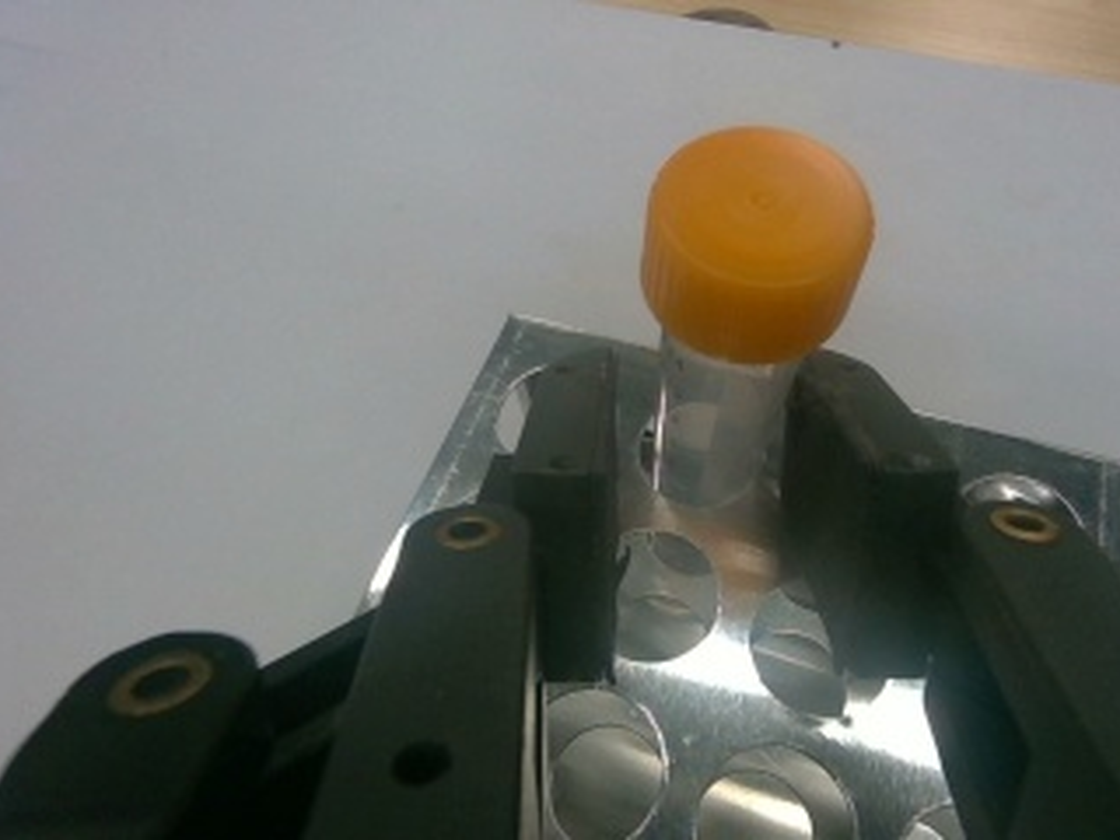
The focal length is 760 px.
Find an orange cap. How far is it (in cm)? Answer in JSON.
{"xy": [757, 204], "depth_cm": 6.8}
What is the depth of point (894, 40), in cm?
31.3
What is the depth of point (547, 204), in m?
0.245
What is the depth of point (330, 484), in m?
0.197
